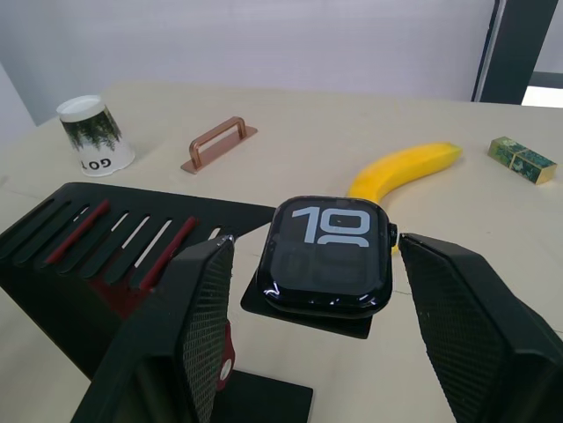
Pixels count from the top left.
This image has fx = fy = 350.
**Where along the depth axis is the white cup at (98,143), counting from the camera, in inches? No need to be exact.**
About 18 inches.

**Measured side to side, is the white cup at (98,143) larger than 4 inches?**
No.

**The white cup at (98,143): how long, in inches? No need to be exact.**
About 4 inches.

